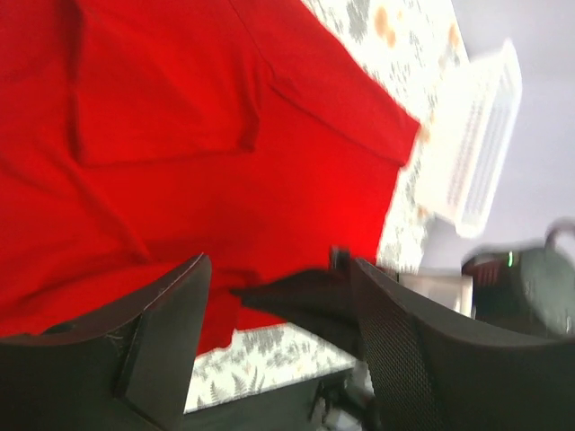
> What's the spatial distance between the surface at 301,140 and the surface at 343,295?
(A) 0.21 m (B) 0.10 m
(A) 0.21 m
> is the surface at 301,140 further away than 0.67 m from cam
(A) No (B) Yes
(A) No
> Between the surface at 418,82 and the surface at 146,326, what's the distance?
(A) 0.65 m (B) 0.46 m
(A) 0.65 m
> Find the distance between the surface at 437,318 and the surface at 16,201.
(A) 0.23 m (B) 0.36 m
(A) 0.23 m
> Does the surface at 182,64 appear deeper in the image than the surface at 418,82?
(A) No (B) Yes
(A) No
